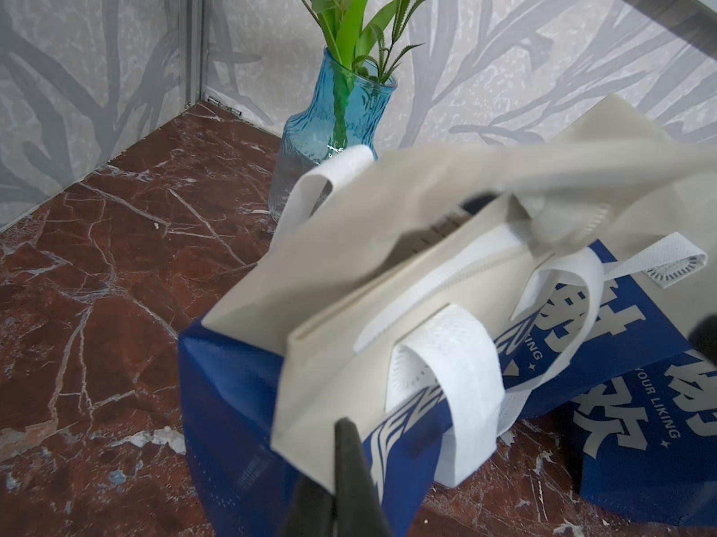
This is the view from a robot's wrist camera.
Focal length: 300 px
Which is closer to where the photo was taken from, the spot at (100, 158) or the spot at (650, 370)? the spot at (650, 370)
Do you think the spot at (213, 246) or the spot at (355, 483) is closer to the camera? the spot at (355, 483)
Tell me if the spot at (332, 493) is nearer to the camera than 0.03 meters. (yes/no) no
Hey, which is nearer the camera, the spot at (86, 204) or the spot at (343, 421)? the spot at (343, 421)
